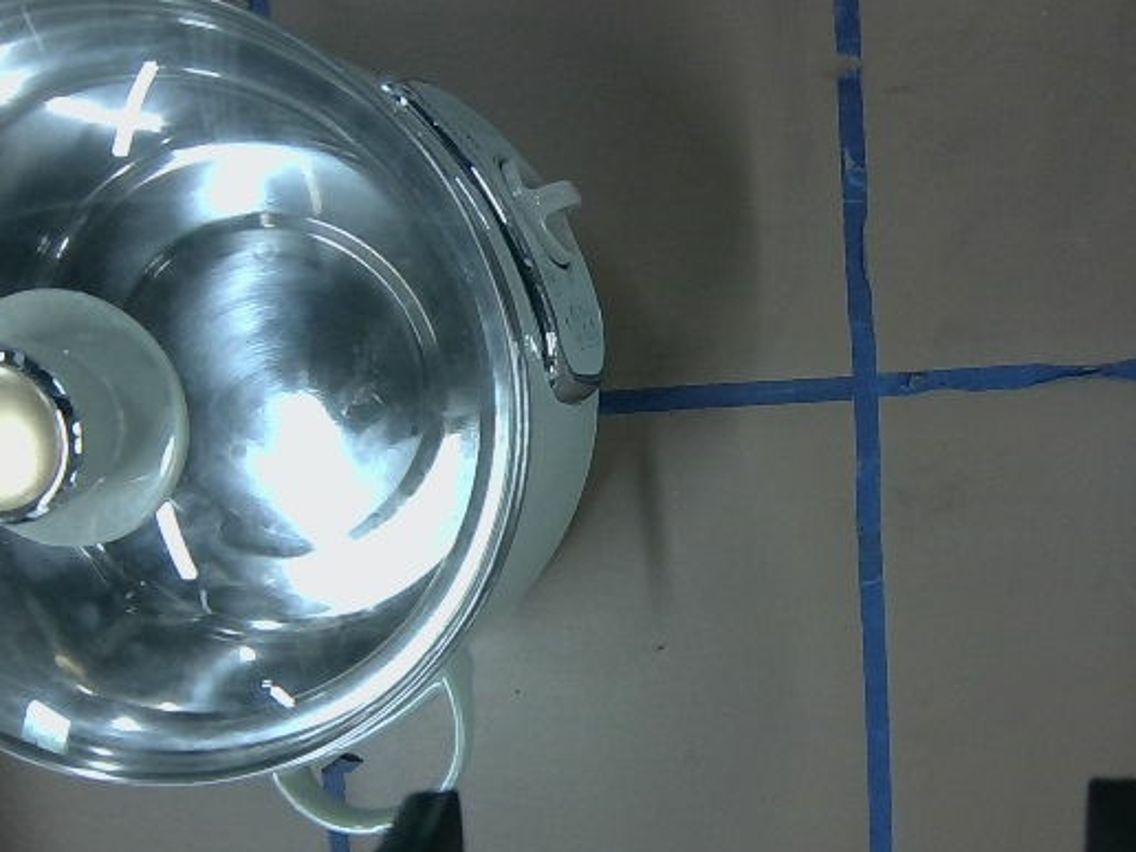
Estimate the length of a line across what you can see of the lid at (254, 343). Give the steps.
Actual span ≈ 22.5 cm
Edge pixels: (254, 16), (254, 771)
Span in the image = 771 − 16 = 755 px
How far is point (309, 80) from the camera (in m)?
0.30
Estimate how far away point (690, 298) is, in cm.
42.8
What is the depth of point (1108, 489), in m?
0.43
